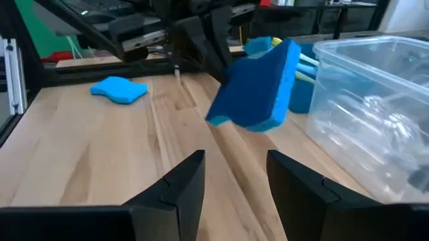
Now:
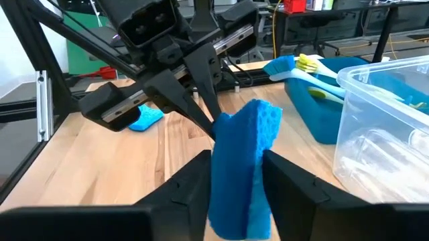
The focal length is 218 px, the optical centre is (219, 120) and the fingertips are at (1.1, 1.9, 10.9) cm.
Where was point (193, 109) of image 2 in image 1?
[211, 52]
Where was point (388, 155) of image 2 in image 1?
[352, 115]
